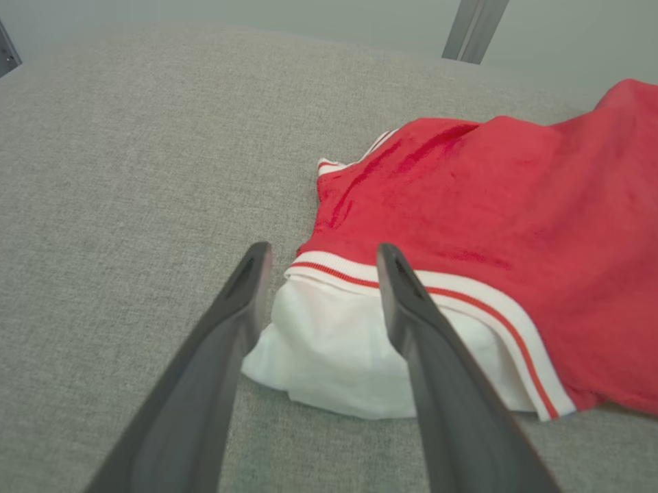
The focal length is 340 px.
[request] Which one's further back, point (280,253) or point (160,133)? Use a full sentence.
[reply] Checking point (280,253) against point (160,133), the farther from the camera turns out to be point (160,133).
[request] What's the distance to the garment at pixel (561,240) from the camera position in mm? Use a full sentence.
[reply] From the lens, the garment at pixel (561,240) is about 178 mm away.
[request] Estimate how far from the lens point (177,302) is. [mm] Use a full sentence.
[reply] From the lens, point (177,302) is about 160 mm away.
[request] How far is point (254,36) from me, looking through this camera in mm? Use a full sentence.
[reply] From the look of it, point (254,36) is 346 mm from the camera.
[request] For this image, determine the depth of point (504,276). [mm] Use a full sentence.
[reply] Seen from the camera, point (504,276) lies at a depth of 162 mm.
